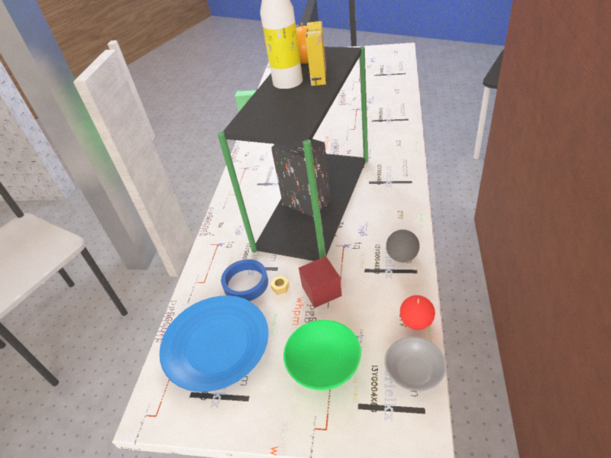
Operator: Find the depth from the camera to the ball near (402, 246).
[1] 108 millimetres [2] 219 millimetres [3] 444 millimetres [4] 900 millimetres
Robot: 4
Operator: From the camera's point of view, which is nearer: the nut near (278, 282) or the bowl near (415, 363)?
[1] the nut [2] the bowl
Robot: 2
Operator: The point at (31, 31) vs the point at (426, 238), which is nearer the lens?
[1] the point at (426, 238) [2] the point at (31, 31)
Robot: 1
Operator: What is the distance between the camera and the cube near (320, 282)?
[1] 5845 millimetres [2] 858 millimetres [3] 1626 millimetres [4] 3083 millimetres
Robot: 2
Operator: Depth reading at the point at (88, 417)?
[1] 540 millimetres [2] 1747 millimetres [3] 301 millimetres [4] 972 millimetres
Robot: 2
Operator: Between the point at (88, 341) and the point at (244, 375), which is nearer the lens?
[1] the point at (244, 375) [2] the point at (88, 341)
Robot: 1
